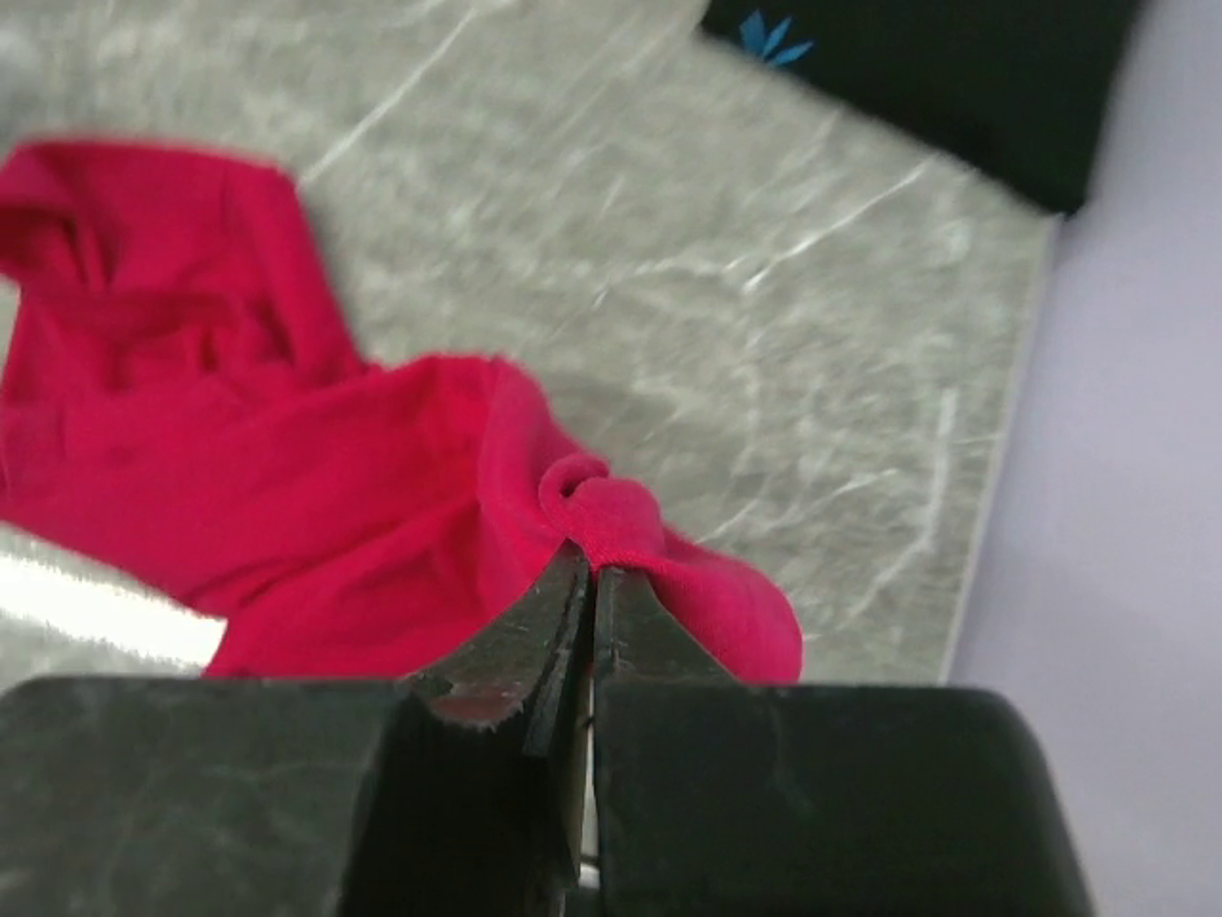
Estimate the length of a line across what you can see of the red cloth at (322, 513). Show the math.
Real span ~ 16.3 cm
Endpoints: (225, 632), (453, 355)
Span in the image = sqrt((453 - 225)**2 + (632 - 355)**2) = 359 px
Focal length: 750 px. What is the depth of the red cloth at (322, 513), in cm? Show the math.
Depth = focal length * real span / span in the image = 750 * 16.3 / 359 = 34.1 cm
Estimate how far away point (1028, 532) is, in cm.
44.6
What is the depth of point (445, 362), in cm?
36.9
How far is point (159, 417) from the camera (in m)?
0.34
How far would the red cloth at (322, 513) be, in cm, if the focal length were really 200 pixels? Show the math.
Depth = focal length * real span / span in the image = 200 * 16.3 / 359 = 9.1 cm
